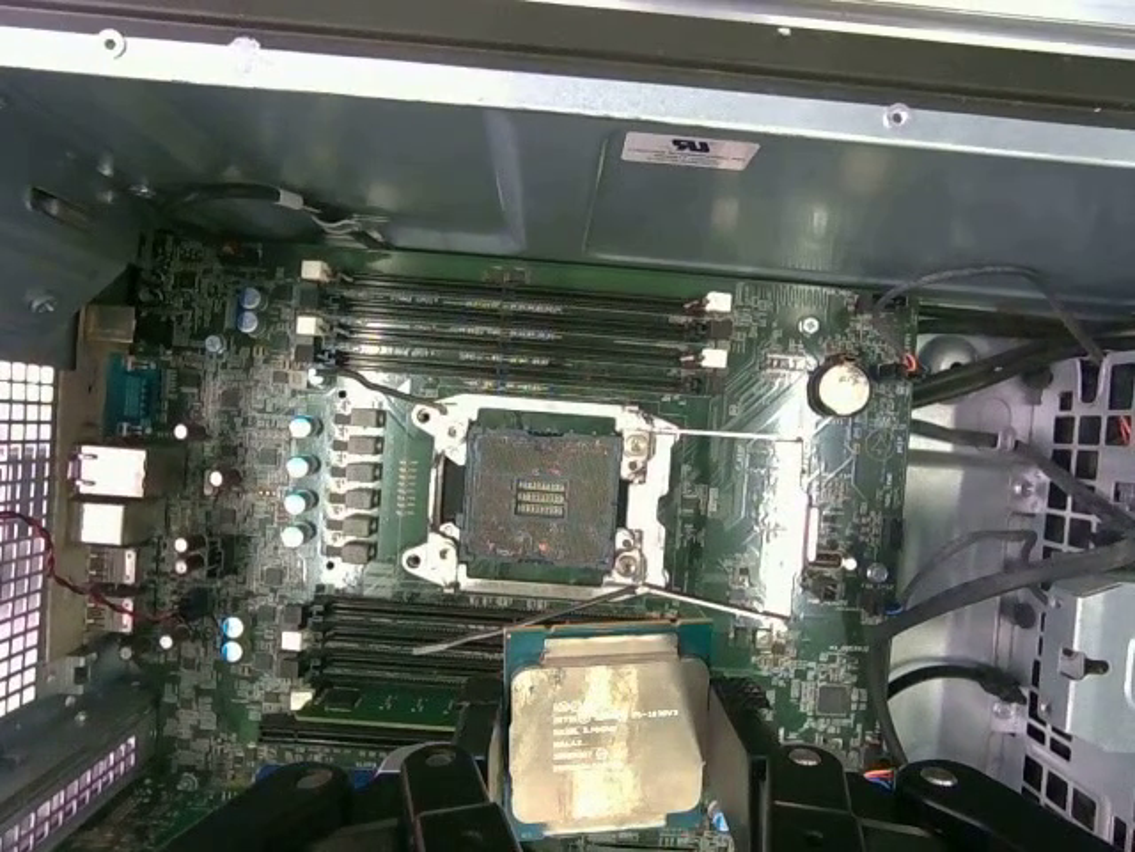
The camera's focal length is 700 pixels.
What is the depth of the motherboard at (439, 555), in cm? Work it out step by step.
True size ≈ 30.1 cm
Endpoints: (80, 541), (892, 574)
Apparent size = √((892 - 80)² + (574 - 541)²) = 813 px
Distance from the camera = focal length × true size / apparent size = 700 × 30.1 / 813 = 25.9 cm
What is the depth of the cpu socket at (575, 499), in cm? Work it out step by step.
True size ≈ 8.8 cm
Endpoints: (430, 490), (658, 505)
Apparent size = √((658 - 430)² + (505 - 490)²) = 228 px
Distance from the camera = focal length × true size / apparent size = 700 × 8.8 / 228 = 27.0 cm
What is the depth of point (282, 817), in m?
0.090
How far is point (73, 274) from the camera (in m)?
0.205
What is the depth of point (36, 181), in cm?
18.0
